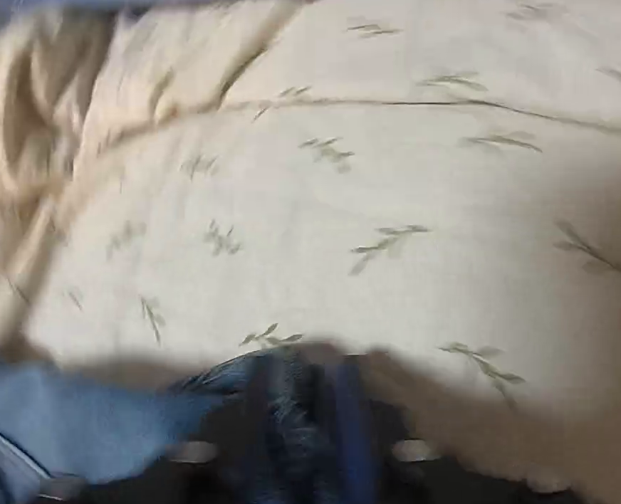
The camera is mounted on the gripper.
Estimate how far from the lens pixel column 472, row 408 is. approx. 12.2 cm
I'd like the distance from the camera to the sheet at pixel column 434, row 191. approx. 15.0 cm
What depth does the camera see pixel column 527, row 112 at? approx. 13.9 cm
camera distance: pixel column 197, row 33 less than pixel column 357, row 136? no
